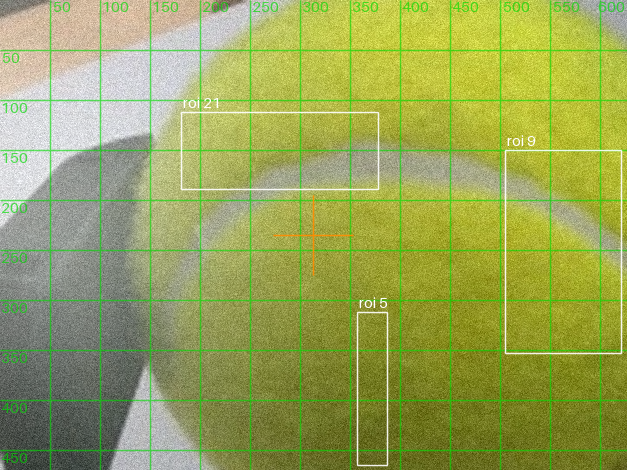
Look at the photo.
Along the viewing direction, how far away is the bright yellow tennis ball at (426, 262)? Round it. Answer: It's 5 cm away.
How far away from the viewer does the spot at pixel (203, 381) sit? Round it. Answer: 6 cm, roughly.
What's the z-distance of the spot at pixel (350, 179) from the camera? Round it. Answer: About 6 cm from the camera.
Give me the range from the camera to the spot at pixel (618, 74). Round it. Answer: Around 6 cm.
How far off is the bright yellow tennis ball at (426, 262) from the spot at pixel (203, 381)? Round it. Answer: 2 cm
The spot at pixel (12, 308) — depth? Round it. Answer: It's 7 cm away.
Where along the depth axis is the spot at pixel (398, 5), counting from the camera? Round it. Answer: The spot at pixel (398, 5) sits about 6 cm away.
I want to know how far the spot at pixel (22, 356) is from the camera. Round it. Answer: I'd estimate 7 cm.
